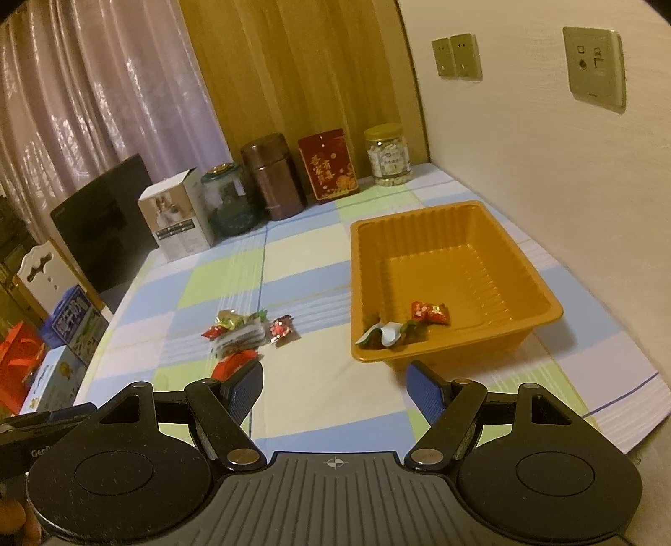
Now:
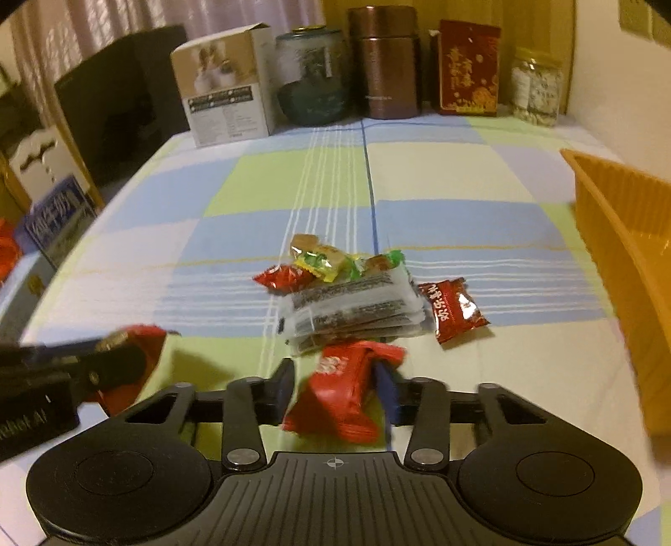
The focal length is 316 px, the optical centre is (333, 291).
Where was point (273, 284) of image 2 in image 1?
[210, 336]
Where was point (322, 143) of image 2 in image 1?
[241, 248]
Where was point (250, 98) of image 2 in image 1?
[193, 226]
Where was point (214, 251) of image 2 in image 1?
[184, 326]
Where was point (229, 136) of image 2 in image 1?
[186, 252]
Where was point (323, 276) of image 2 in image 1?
[229, 328]
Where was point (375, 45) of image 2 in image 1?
[263, 172]
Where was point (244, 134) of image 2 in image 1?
[195, 249]
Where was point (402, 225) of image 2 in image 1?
[272, 295]
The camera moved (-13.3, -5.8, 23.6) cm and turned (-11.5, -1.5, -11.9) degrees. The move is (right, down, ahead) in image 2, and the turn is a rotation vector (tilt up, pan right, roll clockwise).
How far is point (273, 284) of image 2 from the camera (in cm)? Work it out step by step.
Same point in image 1: (210, 336)
Lens distortion: too large to triangulate
Estimated depth ≈ 21.5 cm
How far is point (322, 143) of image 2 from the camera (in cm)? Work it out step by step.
Same point in image 1: (241, 248)
Lens distortion: too large to triangulate
Estimated depth ≈ 39.8 cm
